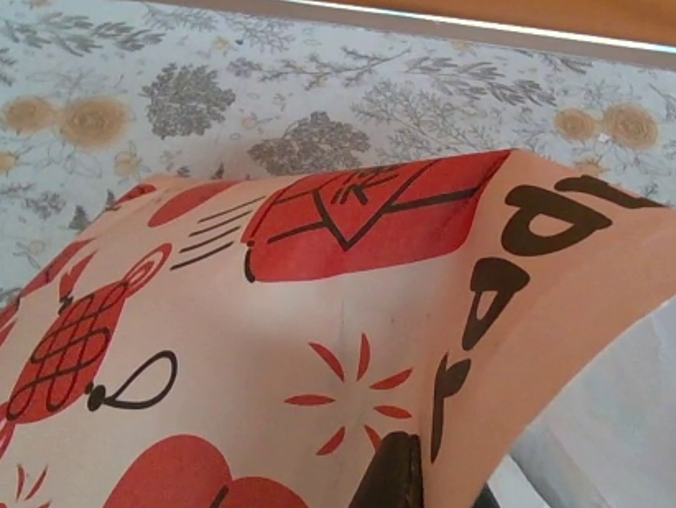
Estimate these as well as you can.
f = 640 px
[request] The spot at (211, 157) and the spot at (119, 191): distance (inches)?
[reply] around 2.3 in
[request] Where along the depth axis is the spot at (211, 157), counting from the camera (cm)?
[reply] around 40.9 cm
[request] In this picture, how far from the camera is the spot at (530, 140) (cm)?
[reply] around 42.0 cm
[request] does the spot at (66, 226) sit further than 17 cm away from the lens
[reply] yes
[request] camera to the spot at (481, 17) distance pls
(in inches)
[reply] around 19.3 in
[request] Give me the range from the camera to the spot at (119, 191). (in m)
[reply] around 0.396 m
